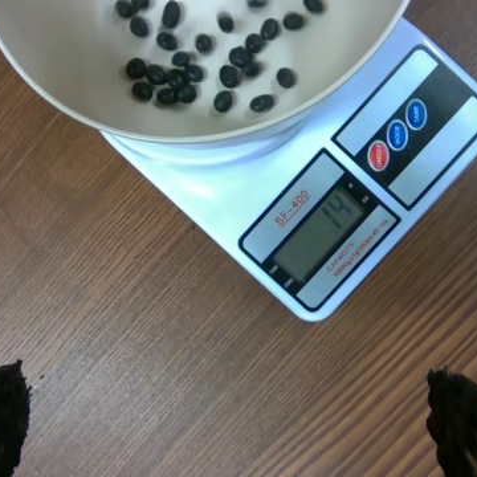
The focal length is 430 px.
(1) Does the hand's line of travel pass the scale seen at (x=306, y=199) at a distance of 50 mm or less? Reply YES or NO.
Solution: YES
